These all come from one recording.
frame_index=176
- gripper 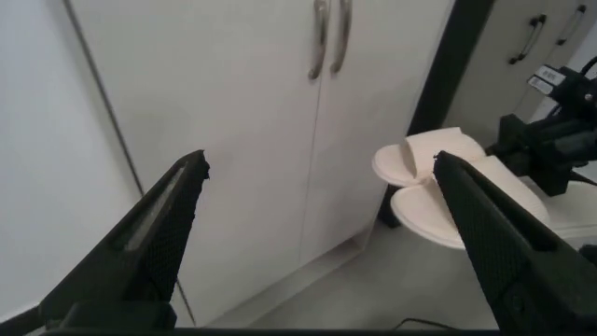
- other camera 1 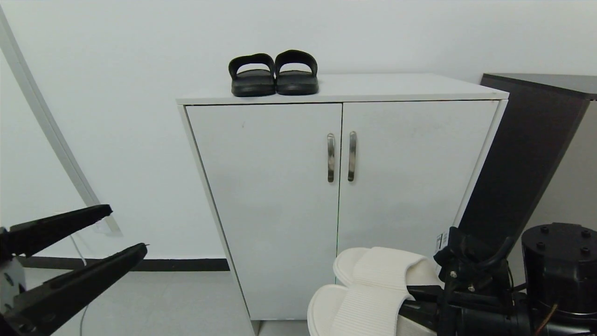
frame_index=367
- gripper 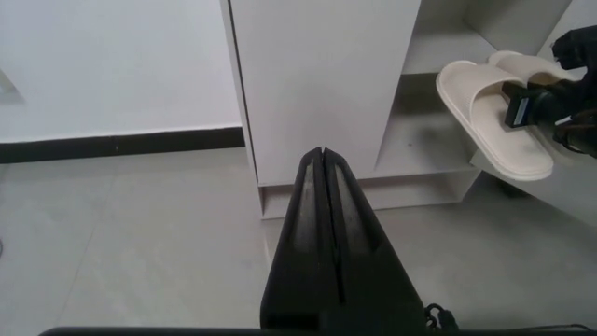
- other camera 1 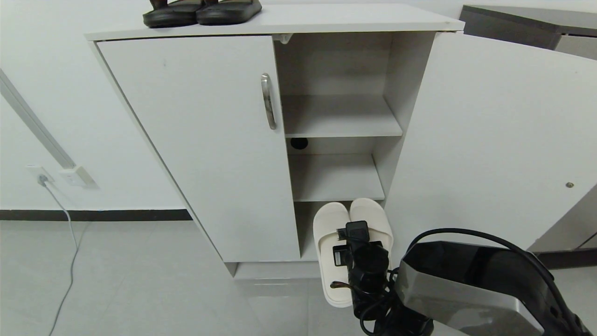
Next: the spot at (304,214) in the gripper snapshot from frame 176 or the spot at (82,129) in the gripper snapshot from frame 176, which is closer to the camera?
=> the spot at (82,129) in the gripper snapshot from frame 176
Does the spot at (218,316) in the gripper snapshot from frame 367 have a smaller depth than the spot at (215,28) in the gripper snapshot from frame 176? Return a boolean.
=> false
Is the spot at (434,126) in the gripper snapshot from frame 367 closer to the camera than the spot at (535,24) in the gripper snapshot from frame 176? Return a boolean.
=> true
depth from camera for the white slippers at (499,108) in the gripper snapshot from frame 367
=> approximately 31.9 cm
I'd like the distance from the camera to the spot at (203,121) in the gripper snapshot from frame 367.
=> approximately 63.6 cm
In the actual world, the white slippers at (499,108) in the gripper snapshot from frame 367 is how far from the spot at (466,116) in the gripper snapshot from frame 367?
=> approximately 3.6 cm
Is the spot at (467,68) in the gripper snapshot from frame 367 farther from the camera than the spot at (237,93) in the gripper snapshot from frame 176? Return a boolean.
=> true
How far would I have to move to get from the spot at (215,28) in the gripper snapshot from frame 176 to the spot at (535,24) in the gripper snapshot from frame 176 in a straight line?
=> approximately 94.3 cm
